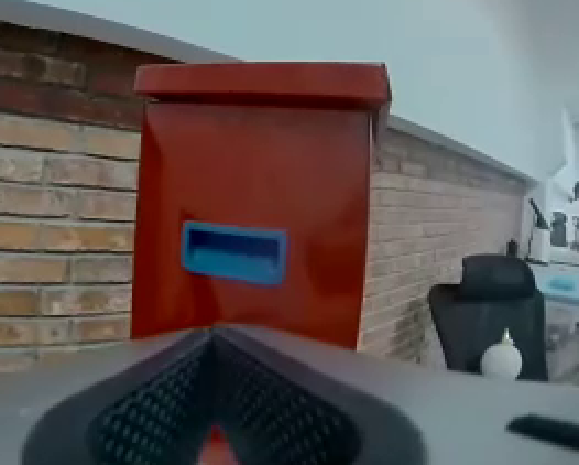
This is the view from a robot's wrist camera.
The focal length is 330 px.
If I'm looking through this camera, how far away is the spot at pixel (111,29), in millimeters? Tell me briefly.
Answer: In this image, the depth of the spot at pixel (111,29) is roughly 396 millimeters.
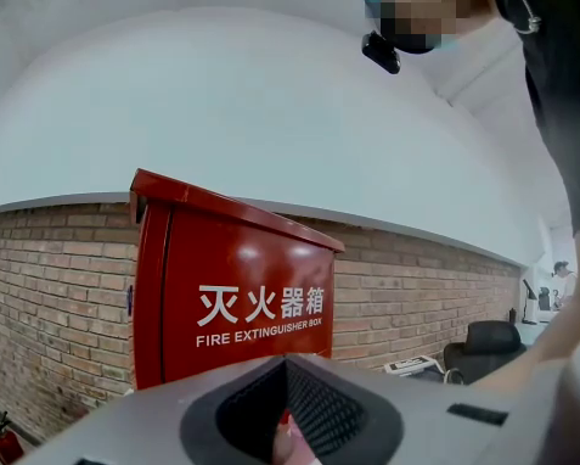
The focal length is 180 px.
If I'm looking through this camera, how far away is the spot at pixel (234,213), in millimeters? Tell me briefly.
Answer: In this image, the depth of the spot at pixel (234,213) is roughly 202 millimeters.
